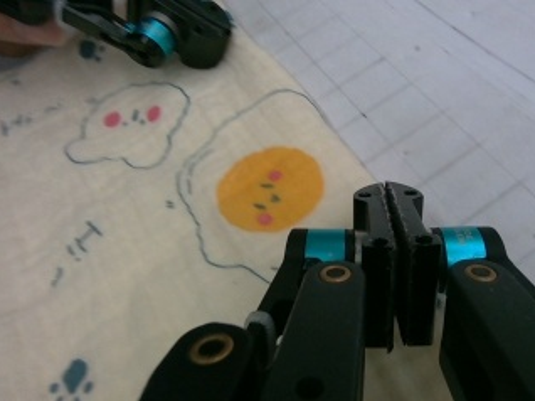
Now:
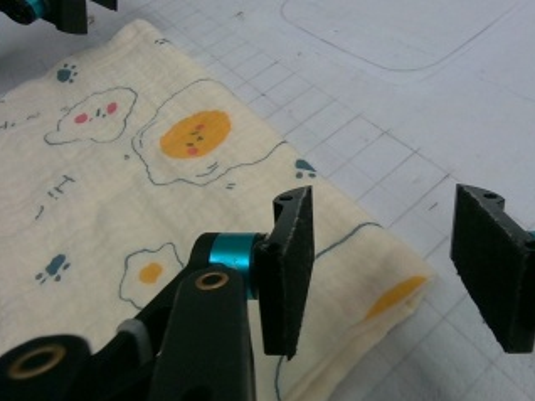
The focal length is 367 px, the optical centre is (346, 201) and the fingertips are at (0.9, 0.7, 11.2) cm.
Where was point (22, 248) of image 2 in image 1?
[34, 337]
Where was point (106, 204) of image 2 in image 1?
[143, 282]
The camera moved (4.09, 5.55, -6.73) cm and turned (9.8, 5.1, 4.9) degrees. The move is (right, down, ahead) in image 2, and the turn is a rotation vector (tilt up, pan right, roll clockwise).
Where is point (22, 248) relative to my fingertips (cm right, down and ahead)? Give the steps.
In image 1: (34, 337)
Lens distortion: small
Corrected for the turn = (34, 337) rotated by (-9.8, -5.1, -4.9) degrees = (-44, 465)
Disparity in y = 465 − 248 = 217 px
Pixels from centre = 465 − 201 = 264 px
Depth = (focal length × move down − pixels from centre × move ahead) ÷ disparity = (367 × 5.55 − 264 × (-6.73)) ÷ 217 = (2036.85 − (-1776.72)) ÷ 217 = 3813.57 ÷ 217 = 17.6 cm
Right of the camera ≈ -15.7 cm
Down from the camera ≈ 2.3 cm
Offset = (right, down, depth) − fingertips = (-15.7, 2.3, 17.6) − (0.9, 0.7, 11.2) = (-16.6, 1.6, 6.4) cm
If I closed now, would that point be between the fingertips? no
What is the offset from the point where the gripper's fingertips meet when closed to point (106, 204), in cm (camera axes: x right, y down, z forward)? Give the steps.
In image 1: (143, 282)
Lens distortion: small
Corrected for the turn = (143, 282) rotated by (-9.8, -5.1, -4.9) degrees = (95, 379)
Disparity in y = 379 − 204 = 175 px
Pixels from centre = 379 − 201 = 178 px
Depth = (focal length × move down − pixels from centre × move ahead) ÷ disparity = (367 × 5.55 − 178 × (-6.73)) ÷ 175 = (2036.85 − (-1197.94)) ÷ 175 = 3234.79 ÷ 175 = 18.5 cm
Right of the camera = (x − centre x) × depth ÷ focal length = (106 − 346) × 18.5 ÷ 367 = -12.1 cm
Down from the camera = (y − centre y) × depth ÷ focal length = (204 − 201) × 18.5 ÷ 367 = 0.2 cm
Offset = (right, down, depth) − fingertips = (-12.1, 0.2, 18.5) − (0.9, 0.7, 11.2) = (-13.0, -0.5, 7.3) cm
If I closed now, would that point be between the fingertips? no
